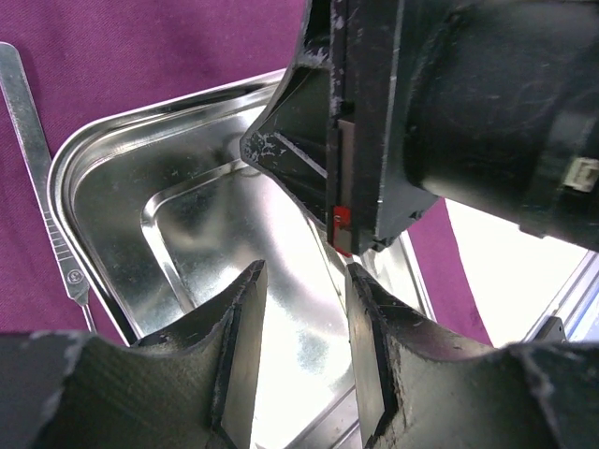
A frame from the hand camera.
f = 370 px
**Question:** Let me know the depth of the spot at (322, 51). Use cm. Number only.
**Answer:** 11

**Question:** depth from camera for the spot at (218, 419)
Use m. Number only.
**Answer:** 0.07

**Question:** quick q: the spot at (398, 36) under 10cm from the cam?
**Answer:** yep

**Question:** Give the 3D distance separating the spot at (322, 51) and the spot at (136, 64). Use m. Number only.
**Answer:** 0.11

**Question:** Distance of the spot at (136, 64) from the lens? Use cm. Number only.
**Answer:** 18

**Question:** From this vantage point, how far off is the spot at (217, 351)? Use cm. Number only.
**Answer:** 7

